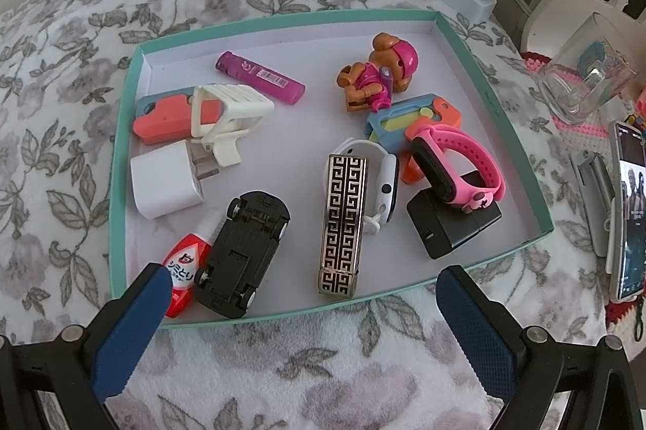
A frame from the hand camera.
How far is it from the white charger cube at x=165, y=182 over to the red glue bottle at x=185, y=274? 59 mm.
Depth-wise, which is further back, the white charger cube or the magenta marker? The magenta marker.
Tell me the width of the black toy car in the real world. 35 mm.
